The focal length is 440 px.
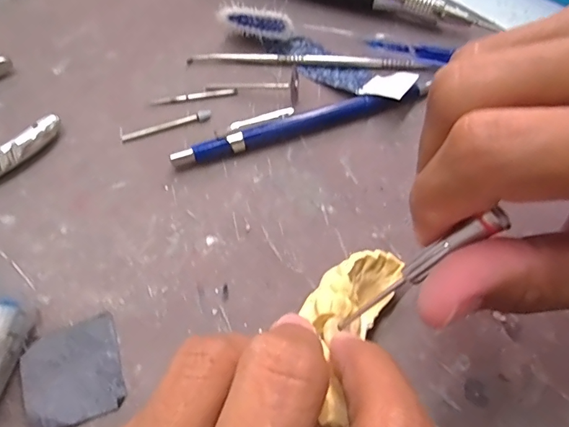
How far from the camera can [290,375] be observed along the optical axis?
0.276ft

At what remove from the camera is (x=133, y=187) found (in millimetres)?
191

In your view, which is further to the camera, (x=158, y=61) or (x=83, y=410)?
(x=158, y=61)

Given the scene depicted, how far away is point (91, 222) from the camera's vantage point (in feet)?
0.601

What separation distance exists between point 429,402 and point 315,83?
5.88 inches

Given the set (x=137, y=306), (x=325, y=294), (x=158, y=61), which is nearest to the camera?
(x=325, y=294)

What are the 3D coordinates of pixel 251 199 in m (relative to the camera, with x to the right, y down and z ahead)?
(-0.014, -0.006, 0.190)

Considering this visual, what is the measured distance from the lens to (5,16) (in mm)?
236

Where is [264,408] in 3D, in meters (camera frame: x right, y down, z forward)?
(-0.004, 0.035, 0.081)

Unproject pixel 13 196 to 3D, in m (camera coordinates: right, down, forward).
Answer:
(-0.116, -0.007, 0.187)

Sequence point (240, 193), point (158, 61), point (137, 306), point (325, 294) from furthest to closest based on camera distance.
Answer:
point (158, 61) → point (240, 193) → point (137, 306) → point (325, 294)

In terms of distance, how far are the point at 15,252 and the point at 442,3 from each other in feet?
0.771

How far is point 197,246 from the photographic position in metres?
0.180

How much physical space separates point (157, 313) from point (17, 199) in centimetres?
8.2

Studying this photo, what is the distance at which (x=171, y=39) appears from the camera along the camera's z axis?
0.233 meters

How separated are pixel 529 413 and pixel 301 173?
0.121 m

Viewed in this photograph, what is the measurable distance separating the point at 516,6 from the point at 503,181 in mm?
220

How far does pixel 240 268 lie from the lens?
0.580 ft

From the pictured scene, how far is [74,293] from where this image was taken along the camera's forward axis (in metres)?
0.170

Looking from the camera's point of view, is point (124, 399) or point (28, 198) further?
point (28, 198)

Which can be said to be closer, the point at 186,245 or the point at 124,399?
the point at 124,399

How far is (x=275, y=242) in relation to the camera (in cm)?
18.2
